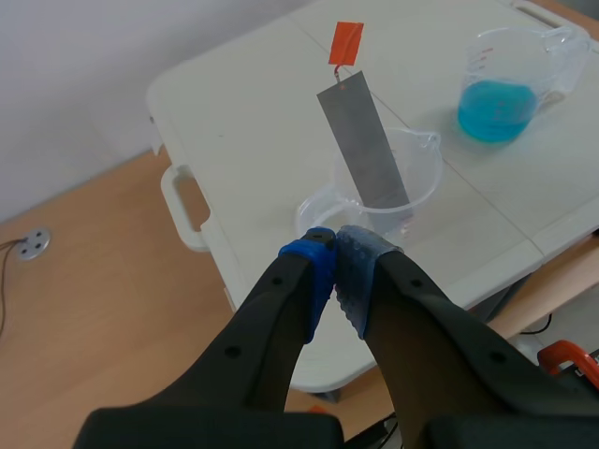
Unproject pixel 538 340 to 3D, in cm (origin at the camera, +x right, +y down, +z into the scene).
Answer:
(62.4, 28.8, 96.5)

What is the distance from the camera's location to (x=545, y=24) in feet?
1.60

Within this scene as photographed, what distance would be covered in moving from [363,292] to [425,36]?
0.54 meters

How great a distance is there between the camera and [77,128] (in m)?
0.72

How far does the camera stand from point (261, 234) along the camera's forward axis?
0.40m

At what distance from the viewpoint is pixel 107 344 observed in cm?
59.5

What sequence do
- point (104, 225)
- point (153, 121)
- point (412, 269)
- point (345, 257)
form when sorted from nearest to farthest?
point (412, 269) < point (345, 257) < point (153, 121) < point (104, 225)

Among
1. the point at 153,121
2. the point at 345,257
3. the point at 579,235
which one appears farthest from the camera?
the point at 153,121

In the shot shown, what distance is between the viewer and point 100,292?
64.7 cm

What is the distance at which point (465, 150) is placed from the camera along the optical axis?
408 mm

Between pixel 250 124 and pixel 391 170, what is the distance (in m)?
0.23

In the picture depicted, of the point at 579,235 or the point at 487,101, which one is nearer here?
the point at 579,235

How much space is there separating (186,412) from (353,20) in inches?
25.17

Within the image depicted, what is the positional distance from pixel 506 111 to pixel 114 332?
0.64 meters

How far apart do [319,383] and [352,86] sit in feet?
0.83

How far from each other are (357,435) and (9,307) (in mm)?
647

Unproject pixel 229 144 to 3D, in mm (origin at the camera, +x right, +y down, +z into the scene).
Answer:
(-95, -113, 476)

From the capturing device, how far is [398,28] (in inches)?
21.29

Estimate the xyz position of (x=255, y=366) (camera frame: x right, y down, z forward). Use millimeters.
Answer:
(-8, 24, 65)

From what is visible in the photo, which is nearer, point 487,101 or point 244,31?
point 487,101

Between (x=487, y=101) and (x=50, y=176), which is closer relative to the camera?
(x=487, y=101)

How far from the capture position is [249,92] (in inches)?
20.68

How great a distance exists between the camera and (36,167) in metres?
0.73
